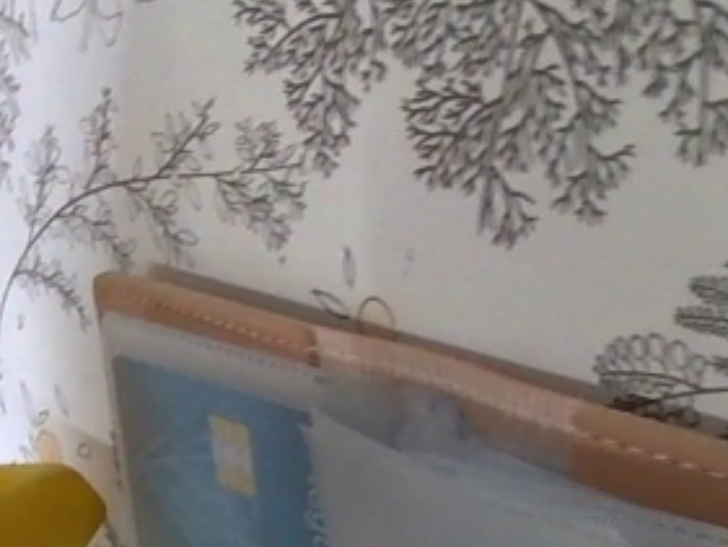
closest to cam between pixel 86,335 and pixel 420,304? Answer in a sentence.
That would be pixel 420,304.
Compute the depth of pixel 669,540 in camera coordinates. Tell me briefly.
Estimated at 4 inches.
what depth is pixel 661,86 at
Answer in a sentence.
The depth is 4 inches.
